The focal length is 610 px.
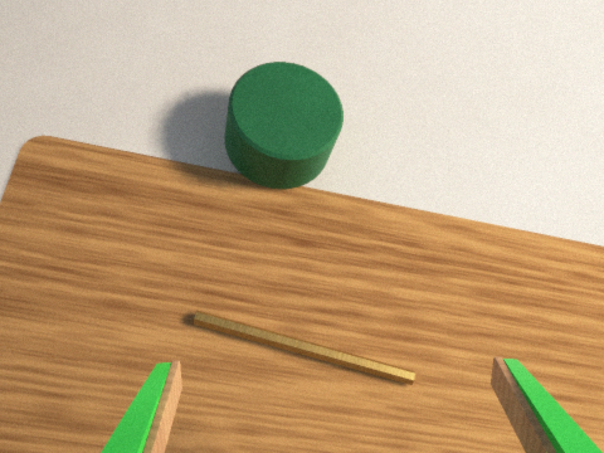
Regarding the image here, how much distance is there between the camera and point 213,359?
207 millimetres

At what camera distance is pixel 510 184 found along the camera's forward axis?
0.26 metres

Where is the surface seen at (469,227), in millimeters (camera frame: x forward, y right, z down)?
(246, 67, 0)

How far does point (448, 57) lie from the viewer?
281 millimetres

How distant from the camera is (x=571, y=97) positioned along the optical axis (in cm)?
28.5

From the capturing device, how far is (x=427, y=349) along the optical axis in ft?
0.73

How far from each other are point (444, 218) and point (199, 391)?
11.6cm

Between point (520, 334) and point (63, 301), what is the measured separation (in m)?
0.17

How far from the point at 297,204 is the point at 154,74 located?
80 millimetres

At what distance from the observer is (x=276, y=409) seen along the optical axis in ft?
0.67

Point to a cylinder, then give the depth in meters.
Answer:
[282, 125], 0.219 meters

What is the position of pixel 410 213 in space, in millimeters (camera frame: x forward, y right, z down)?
(244, 43, -5)

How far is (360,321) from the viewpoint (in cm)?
22.2

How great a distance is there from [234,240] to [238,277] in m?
0.01

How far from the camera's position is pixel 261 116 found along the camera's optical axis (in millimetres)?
219
